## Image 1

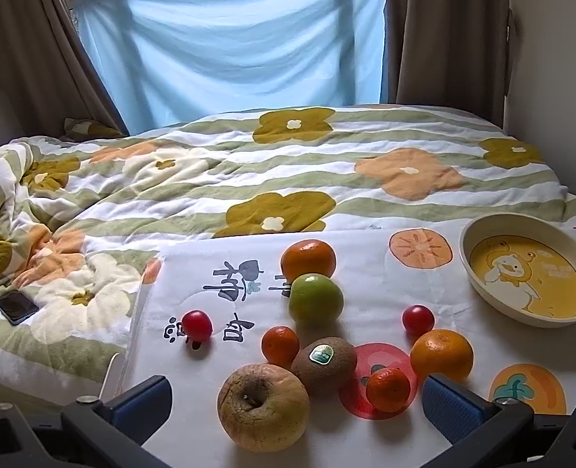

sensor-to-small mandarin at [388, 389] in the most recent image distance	30.2 cm
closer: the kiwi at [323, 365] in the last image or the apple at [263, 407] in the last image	The apple
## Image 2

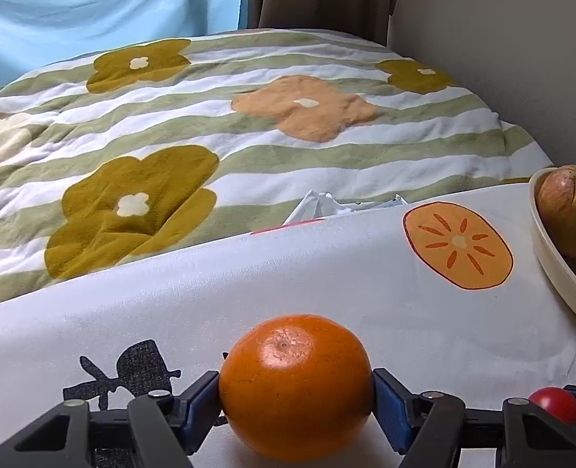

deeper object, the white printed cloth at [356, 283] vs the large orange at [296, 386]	The white printed cloth
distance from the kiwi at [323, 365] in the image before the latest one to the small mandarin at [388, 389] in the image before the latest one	6.1 cm
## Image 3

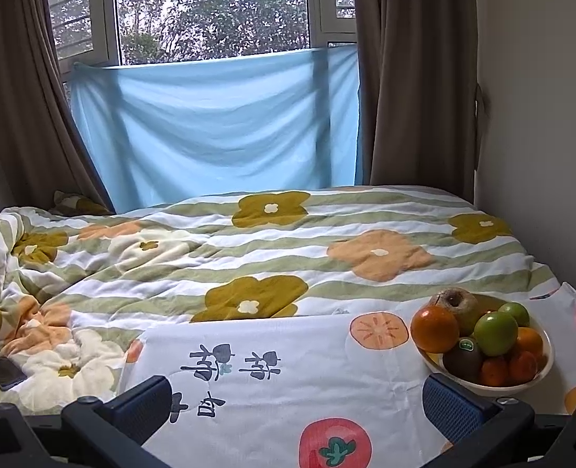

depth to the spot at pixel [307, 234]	124.1 cm
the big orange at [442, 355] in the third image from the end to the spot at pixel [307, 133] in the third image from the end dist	105.6 cm
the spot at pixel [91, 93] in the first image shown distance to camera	152.7 cm
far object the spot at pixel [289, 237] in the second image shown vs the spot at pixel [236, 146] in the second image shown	The spot at pixel [236, 146] in the second image shown
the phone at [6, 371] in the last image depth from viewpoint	72.3 cm
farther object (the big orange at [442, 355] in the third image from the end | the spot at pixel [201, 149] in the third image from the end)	The spot at pixel [201, 149] in the third image from the end
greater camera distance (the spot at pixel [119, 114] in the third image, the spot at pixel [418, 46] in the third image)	The spot at pixel [119, 114] in the third image
